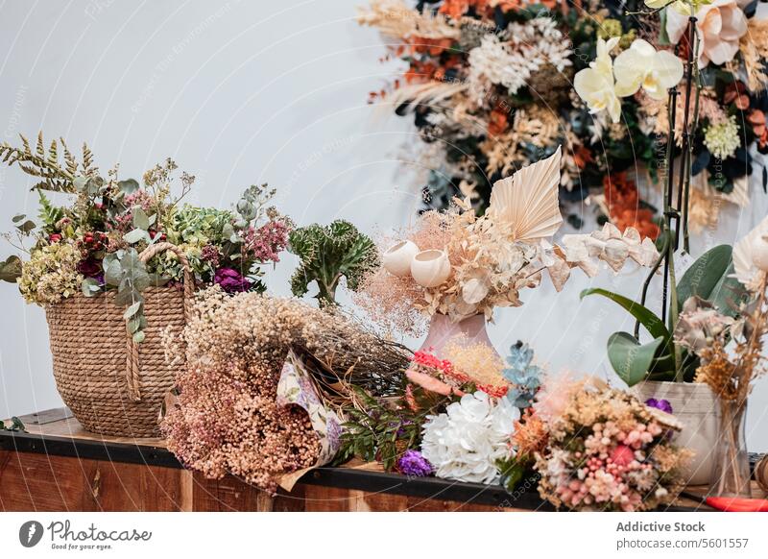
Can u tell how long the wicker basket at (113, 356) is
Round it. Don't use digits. thirty-seven centimetres
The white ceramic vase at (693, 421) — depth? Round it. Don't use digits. one hundred ninety-six centimetres
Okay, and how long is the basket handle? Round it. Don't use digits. twenty-nine centimetres
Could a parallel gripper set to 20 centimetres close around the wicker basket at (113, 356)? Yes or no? no
